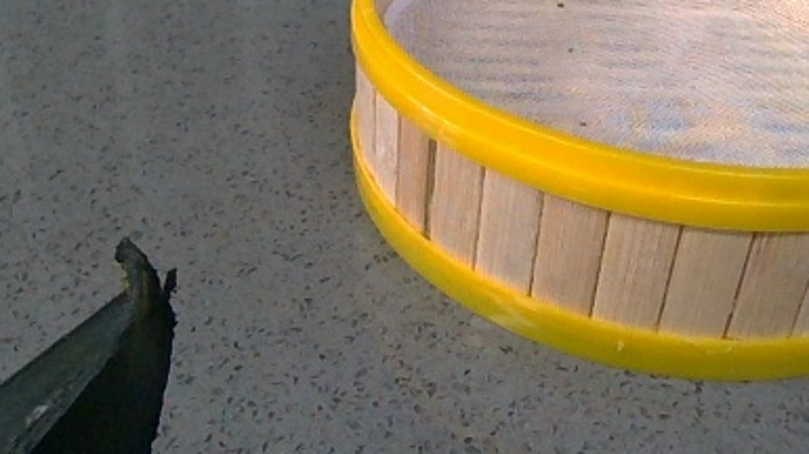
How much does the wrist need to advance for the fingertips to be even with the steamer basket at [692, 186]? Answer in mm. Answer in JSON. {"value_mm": 89}
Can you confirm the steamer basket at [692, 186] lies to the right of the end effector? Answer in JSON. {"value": true}
